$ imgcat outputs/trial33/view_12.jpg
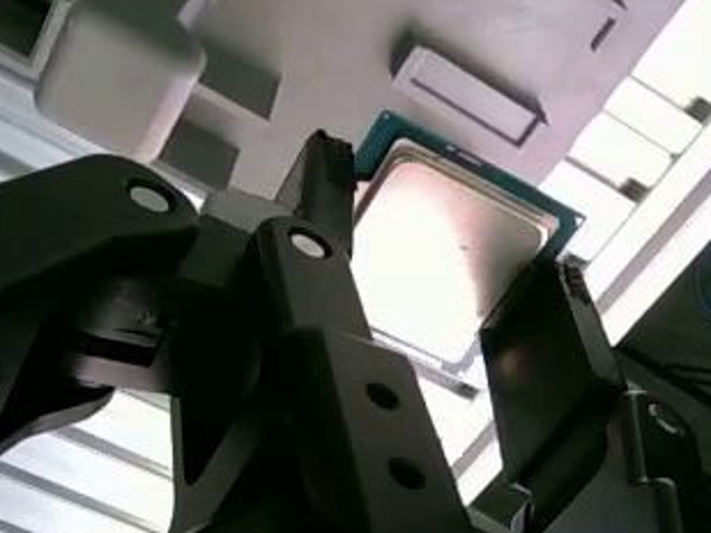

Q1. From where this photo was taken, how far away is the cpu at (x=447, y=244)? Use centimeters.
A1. Seen from the camera, the cpu at (x=447, y=244) lies at a depth of 14.6 cm.

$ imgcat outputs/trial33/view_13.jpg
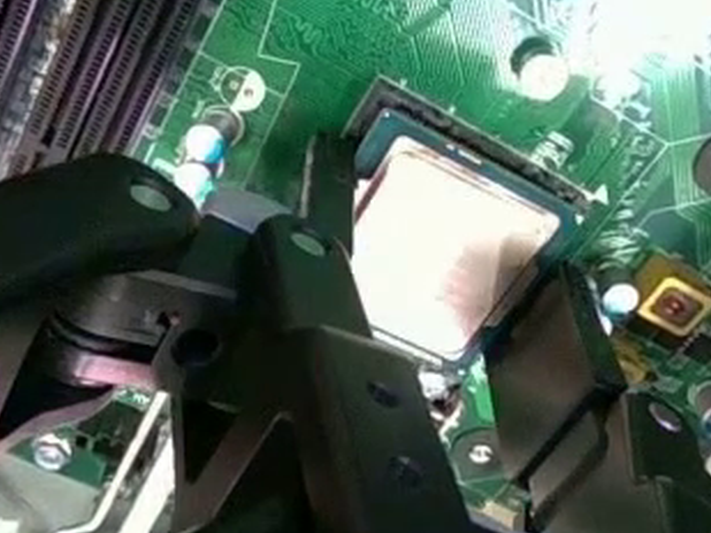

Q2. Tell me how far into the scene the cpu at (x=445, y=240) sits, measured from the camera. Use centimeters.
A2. Judging by eye, the cpu at (x=445, y=240) is 15.1 cm from the camera.

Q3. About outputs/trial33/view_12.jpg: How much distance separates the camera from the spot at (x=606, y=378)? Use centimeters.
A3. The spot at (x=606, y=378) is at a depth of 12.5 cm.

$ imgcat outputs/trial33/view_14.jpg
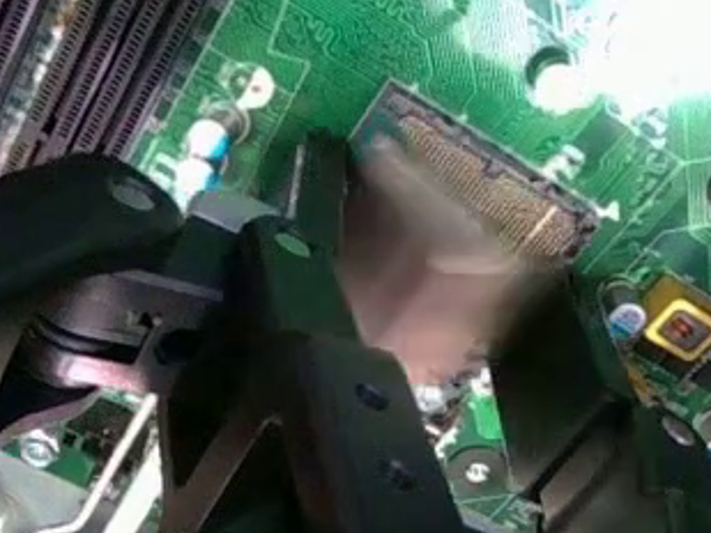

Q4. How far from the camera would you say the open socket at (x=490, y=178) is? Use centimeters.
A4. Looking through the camera, the open socket at (x=490, y=178) is about 14.5 cm away.

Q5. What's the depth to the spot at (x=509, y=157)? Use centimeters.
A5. The spot at (x=509, y=157) lies at roughly 14.7 cm from the camera.

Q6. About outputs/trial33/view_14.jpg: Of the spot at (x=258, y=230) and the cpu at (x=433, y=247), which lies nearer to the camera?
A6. Between the spot at (x=258, y=230) and the cpu at (x=433, y=247), the one closer to the camera is the spot at (x=258, y=230).

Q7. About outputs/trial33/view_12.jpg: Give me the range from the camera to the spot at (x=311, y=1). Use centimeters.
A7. The camera depth at the spot at (x=311, y=1) is 32.5 cm.

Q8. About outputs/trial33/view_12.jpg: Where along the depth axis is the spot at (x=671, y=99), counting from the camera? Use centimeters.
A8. Looking through the camera, the spot at (x=671, y=99) is about 34.8 cm away.

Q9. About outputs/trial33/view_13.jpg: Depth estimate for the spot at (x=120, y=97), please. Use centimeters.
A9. The depth of the spot at (x=120, y=97) is 14.3 cm.

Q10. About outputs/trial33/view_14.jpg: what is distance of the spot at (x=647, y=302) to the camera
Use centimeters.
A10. Relative to the camera, the spot at (x=647, y=302) sits at a depth of 15.7 cm.

